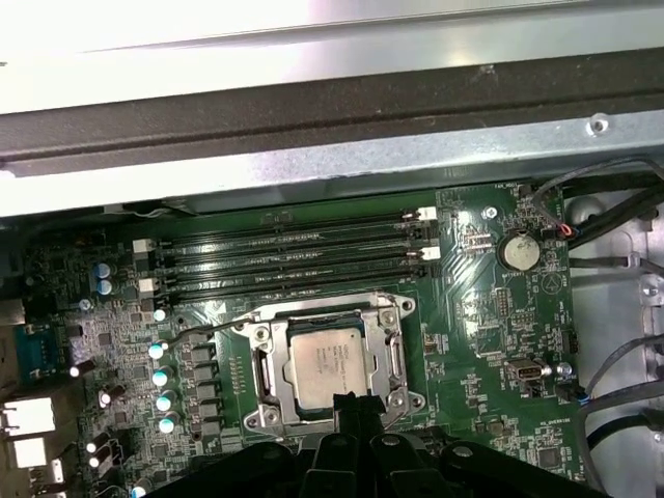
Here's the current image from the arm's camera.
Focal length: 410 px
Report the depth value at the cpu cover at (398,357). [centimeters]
23
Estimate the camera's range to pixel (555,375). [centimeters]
24
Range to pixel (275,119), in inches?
3
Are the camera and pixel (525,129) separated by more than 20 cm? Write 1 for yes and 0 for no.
0
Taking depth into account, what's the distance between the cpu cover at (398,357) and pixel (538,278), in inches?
4
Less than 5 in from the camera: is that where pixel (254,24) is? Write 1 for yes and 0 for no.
0
